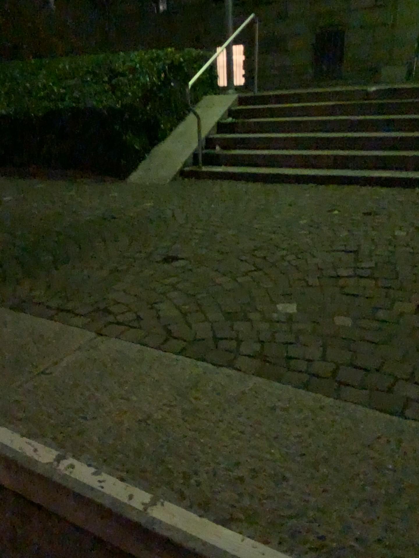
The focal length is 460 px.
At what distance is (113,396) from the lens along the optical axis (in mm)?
1527

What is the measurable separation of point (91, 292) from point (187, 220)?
1.38 metres

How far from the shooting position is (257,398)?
1.48m

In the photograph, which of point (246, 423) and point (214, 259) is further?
point (214, 259)

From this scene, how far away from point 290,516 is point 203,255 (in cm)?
190

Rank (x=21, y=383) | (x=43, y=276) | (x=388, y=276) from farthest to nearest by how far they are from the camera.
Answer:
1. (x=43, y=276)
2. (x=388, y=276)
3. (x=21, y=383)

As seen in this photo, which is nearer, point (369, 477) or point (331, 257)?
point (369, 477)

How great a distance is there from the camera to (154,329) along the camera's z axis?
1.97 m

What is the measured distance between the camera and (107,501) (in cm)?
114

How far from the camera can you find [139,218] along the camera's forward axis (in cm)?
372

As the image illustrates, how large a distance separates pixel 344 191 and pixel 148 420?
11.3 ft

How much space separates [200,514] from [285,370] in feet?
2.19

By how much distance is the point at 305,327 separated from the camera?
195cm

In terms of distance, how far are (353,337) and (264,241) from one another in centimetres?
125

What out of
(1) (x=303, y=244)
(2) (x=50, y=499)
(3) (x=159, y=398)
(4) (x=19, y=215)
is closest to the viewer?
(2) (x=50, y=499)

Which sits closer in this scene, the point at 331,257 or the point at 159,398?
the point at 159,398

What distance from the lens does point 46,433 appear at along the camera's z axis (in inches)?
54.2

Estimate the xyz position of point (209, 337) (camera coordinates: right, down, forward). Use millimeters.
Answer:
(4, 265, 1879)

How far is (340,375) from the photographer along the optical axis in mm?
1596

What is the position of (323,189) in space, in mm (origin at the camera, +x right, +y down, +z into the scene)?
(1100, -801, 4438)

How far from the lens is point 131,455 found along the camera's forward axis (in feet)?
4.18

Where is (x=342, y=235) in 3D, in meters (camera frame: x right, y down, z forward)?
(0.88, -0.25, 3.03)

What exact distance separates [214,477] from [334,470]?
0.31 meters
